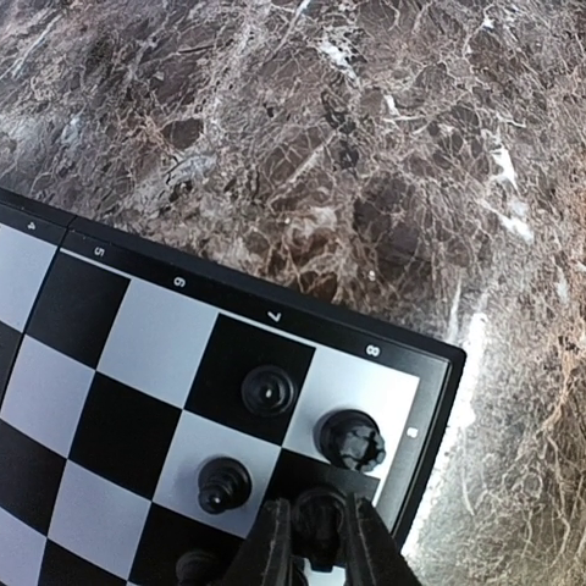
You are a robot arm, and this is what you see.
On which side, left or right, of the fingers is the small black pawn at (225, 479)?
left
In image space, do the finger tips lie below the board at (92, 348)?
yes
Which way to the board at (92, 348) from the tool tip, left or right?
left
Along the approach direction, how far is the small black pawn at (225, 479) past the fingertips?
1.5 cm
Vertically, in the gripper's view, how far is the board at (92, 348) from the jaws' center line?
up by 2.2 cm
